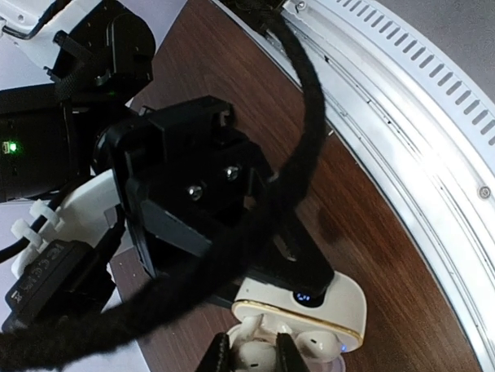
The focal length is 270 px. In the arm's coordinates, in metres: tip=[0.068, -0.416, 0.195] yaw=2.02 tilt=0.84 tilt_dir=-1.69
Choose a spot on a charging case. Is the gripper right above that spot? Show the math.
Charging case: pixel (344, 303)
Going straight down, the gripper lands at: (252, 345)
Offset right in the picture ≈ 0.024 m
Offset up in the picture ≈ 0.015 m
Picture right, in the arm's axes = (cos(yaw), sin(yaw)) = (cos(2.02), sin(2.02)) = (-0.434, 0.901)
Picture up, in the arm's axes = (-sin(yaw), cos(yaw)) = (-0.901, -0.434)
Move = offset right * picture right + offset up * picture up = 0.024 * (-0.434, 0.901) + 0.015 * (-0.901, -0.434) = (-0.024, 0.015) m
Target = tip + move = (0.068, -0.416) + (-0.024, 0.015) = (0.044, -0.401) m
Length of the move = sqrt((-0.024)^2 + 0.015^2) = 0.028 m
Lined up (within 0.02 m)? 0.028 >= 0.02, so no
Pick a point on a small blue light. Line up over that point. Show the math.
Small blue light: pixel (301, 298)
Going straight down, the gripper lands at: (252, 345)
Offset right in the picture ≈ 0.010 m
Offset up in the picture ≈ 0.018 m
Picture right, in the arm's axes = (cos(yaw), sin(yaw)) = (cos(2.02), sin(2.02)) = (-0.434, 0.901)
Picture up, in the arm's axes = (-sin(yaw), cos(yaw)) = (-0.901, -0.434)
Move = offset right * picture right + offset up * picture up = 0.010 * (-0.434, 0.901) + 0.018 * (-0.901, -0.434) = (-0.021, 0.001) m
Target = tip + move = (0.068, -0.416) + (-0.021, 0.001) = (0.047, -0.415) m
Length of the move = sqrt((-0.021)^2 + 0.001^2) = 0.021 m
Lined up before the move (within 0.02 m)? 0.021 >= 0.02, so no
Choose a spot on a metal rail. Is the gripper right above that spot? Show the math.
Metal rail: pixel (438, 162)
Going straight down, the gripper lands at: (252, 345)
Offset right in the picture ≈ 0.044 m
Offset up in the picture ≈ 0.085 m
Picture right, in the arm's axes = (cos(yaw), sin(yaw)) = (cos(2.02), sin(2.02)) = (-0.434, 0.901)
Picture up, in the arm's axes = (-sin(yaw), cos(yaw)) = (-0.901, -0.434)
Move = offset right * picture right + offset up * picture up = 0.044 * (-0.434, 0.901) + 0.085 * (-0.901, -0.434) = (-0.096, 0.003) m
Target = tip + move = (0.068, -0.416) + (-0.096, 0.003) = (-0.028, -0.413) m
Length of the move = sqrt((-0.096)^2 + 0.003^2) = 0.096 m
Lined up (within 0.02 m)? 0.096 >= 0.02, so no
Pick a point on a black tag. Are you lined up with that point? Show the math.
Black tag: pixel (33, 285)
Going straight down, the gripper lands at: (252, 345)
Offset right in the picture ≈ -0.051 m
Offset up in the picture ≈ 0.021 m
Picture right, in the arm's axes = (cos(yaw), sin(yaw)) = (cos(2.02), sin(2.02)) = (-0.434, 0.901)
Picture up, in the arm's axes = (-sin(yaw), cos(yaw)) = (-0.901, -0.434)
Move = offset right * picture right + offset up * picture up = -0.051 * (-0.434, 0.901) + 0.021 * (-0.901, -0.434) = (0.003, -0.055) m
Target = tip + move = (0.068, -0.416) + (0.003, -0.055) = (0.071, -0.471) m
Length of the move = sqrt(0.003^2 + (-0.055)^2) = 0.055 m
Lined up (within 0.02 m)? 0.055 >= 0.02, so no
